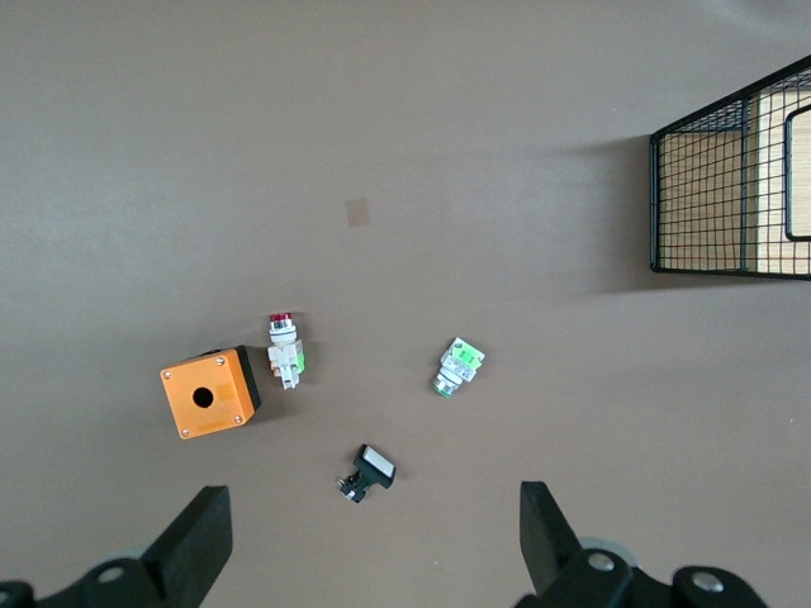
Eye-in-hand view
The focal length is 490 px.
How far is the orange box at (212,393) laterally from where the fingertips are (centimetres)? Left 19.9 centimetres
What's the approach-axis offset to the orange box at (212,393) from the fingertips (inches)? About 13.8 inches
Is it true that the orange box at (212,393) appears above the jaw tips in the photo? Yes
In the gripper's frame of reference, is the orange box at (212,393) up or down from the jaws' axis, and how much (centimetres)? Down 5.7 centimetres
